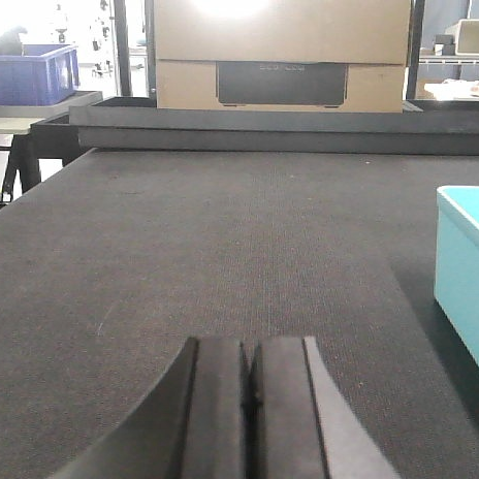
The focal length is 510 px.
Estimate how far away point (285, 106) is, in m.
0.979
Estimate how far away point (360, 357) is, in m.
0.371
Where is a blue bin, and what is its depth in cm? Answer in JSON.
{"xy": [39, 77], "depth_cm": 147.2}
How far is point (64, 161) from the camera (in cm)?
134.8
